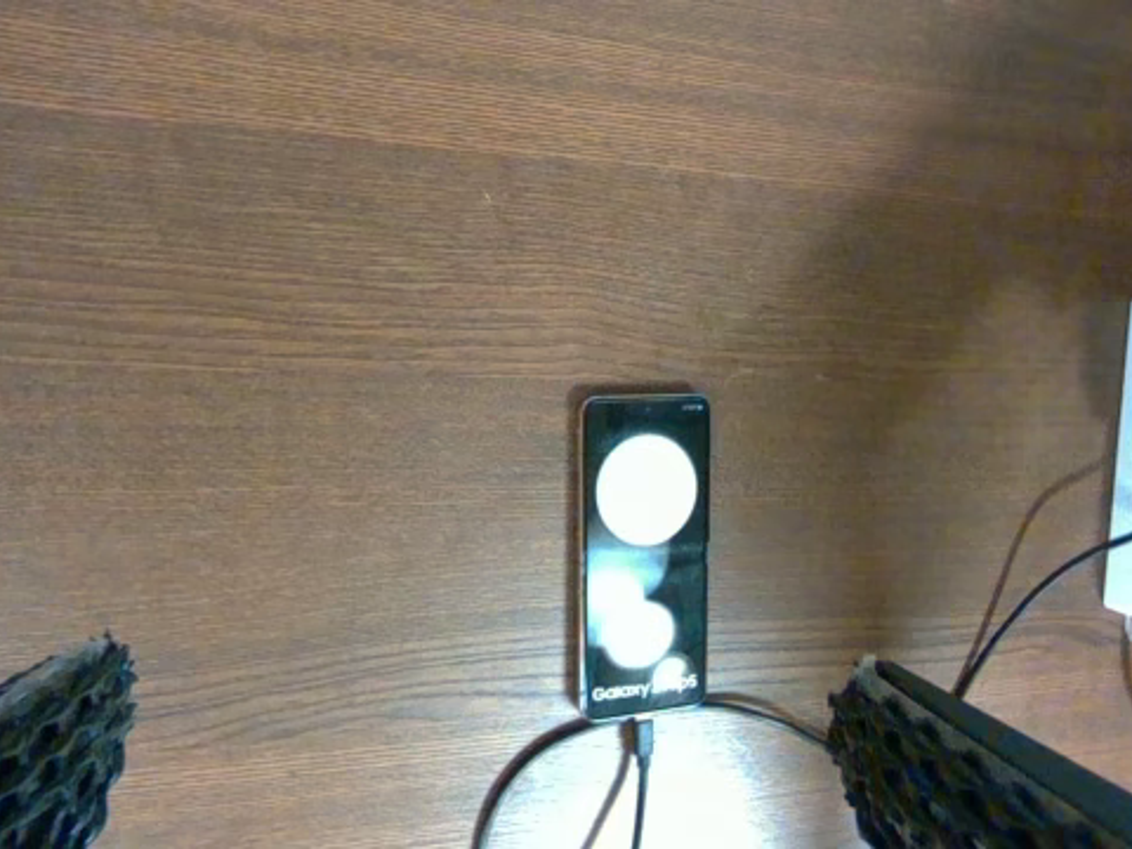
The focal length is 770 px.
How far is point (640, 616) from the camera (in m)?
0.388
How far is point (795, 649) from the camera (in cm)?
42.8
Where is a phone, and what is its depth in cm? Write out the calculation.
Location: (647, 435)
Opposite edges: (643, 397), (643, 711)
Span in the image = 711 − 397 = 314 px
Physical span ≈ 16.1 cm
Depth = focal length × physical span / span in the image = 770 × 16.1 / 314 = 39.5 cm
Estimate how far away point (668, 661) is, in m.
0.394
